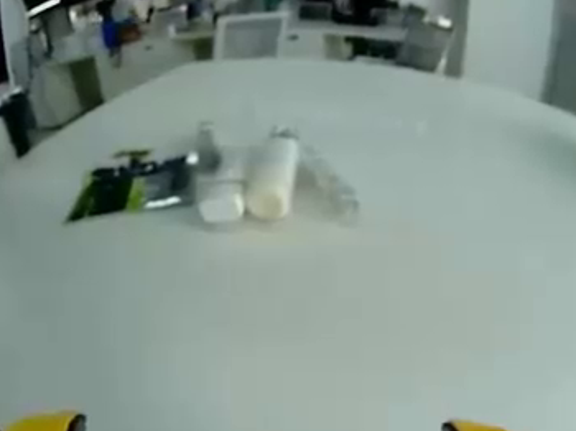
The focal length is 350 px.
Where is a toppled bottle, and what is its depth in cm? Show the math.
Location: (250, 185)
Opposite edges: (247, 172), (295, 179)
Size in the image = √((295 - 247)² + (179 - 172)²) = 49 px
Actual size ≈ 4.7 cm
Distance from the camera = focal length · actual size / size in the image = 350 · 4.7 / 49 = 33.6 cm
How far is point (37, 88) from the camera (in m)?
2.882
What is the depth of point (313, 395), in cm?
19.6
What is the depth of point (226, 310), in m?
0.252
